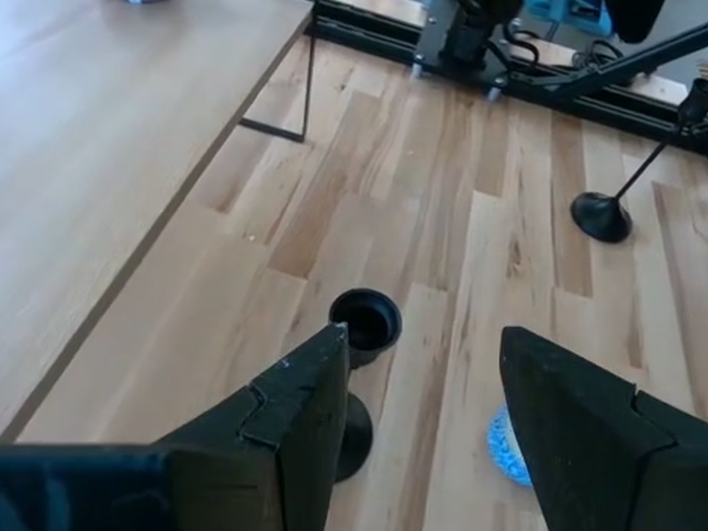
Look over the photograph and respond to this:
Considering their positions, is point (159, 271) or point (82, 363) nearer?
point (82, 363)

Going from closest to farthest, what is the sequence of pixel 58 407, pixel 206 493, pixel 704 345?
1. pixel 206 493
2. pixel 58 407
3. pixel 704 345

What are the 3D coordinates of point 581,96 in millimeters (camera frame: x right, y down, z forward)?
(310, -230, 648)

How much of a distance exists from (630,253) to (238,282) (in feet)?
1.330

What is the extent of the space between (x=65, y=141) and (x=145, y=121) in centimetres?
4.5

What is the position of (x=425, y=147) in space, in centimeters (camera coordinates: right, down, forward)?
(8.4, -13.6, 56.3)

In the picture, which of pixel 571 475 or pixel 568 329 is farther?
pixel 568 329

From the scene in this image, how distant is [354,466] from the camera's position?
0.340 m

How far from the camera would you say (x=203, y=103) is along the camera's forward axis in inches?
12.78

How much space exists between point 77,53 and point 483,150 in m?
0.415

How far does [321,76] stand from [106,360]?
0.417 metres

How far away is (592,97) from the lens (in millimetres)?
658

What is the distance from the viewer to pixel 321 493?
8.2cm

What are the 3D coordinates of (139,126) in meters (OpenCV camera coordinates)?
(-0.129, -0.084, 0.303)

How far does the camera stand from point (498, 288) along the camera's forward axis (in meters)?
0.456

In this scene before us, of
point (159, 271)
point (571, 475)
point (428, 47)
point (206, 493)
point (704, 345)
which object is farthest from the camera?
point (428, 47)

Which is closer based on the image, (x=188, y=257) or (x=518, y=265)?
(x=188, y=257)

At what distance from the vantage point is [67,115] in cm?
30.0

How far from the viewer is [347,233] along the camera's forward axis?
46.8 centimetres

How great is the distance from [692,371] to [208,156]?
1.481 ft

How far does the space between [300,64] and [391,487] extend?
50.4cm

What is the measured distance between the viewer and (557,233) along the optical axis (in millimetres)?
512

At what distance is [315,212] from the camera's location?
1.571 feet
